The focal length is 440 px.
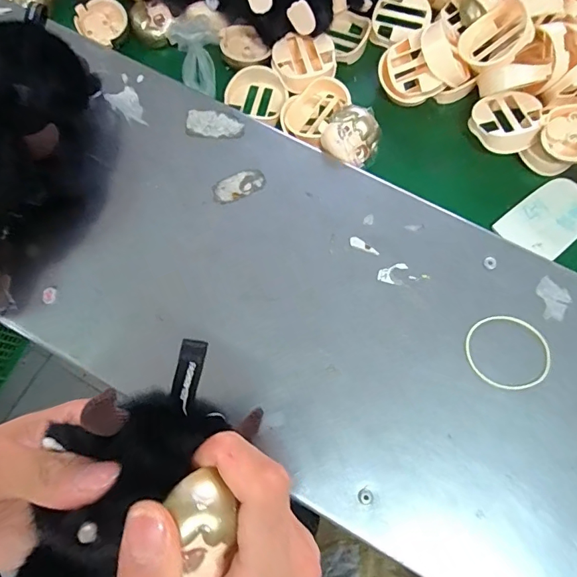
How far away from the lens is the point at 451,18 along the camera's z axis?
1.342ft

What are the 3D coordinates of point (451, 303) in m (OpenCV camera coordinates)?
(0.121, 0.011, 0.327)

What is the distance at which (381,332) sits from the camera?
323 mm

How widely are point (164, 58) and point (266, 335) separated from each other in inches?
11.89

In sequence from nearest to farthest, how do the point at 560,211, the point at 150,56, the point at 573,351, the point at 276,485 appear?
the point at 276,485
the point at 573,351
the point at 560,211
the point at 150,56

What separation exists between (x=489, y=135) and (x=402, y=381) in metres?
0.216

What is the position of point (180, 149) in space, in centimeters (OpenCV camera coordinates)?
(-9.0, -11.5, 36.7)

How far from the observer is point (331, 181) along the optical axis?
0.358 m

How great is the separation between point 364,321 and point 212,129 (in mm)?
201

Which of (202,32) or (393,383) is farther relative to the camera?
(202,32)

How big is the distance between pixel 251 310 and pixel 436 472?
167 mm

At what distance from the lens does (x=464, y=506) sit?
28.8 centimetres

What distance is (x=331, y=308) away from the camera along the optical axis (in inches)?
12.86

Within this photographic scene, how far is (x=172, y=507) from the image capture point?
0.557 feet

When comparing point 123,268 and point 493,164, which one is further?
point 493,164

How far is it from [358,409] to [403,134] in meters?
0.245

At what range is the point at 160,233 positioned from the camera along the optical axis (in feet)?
1.131

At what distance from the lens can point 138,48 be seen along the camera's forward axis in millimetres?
430

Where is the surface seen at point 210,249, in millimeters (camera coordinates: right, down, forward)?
(-59, -29, 335)

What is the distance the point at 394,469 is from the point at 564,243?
23.2 centimetres

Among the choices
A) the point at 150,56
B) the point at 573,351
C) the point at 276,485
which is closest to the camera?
the point at 276,485

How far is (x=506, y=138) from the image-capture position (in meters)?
0.363

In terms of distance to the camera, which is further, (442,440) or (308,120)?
(308,120)
